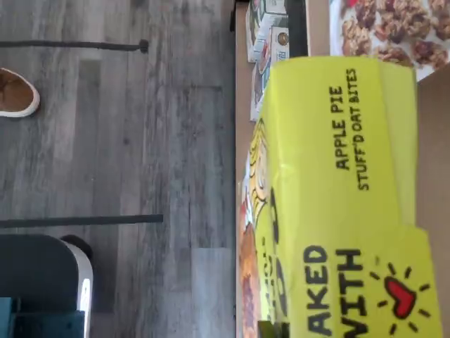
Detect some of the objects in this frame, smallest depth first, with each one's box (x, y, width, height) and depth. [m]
white carton box: [329, 0, 121, 81]; 0.257 m
white carton box: [250, 27, 39, 94]; 0.857 m
white carton box: [246, 0, 42, 62]; 0.910 m
brown shoe: [0, 68, 40, 50]; 1.046 m

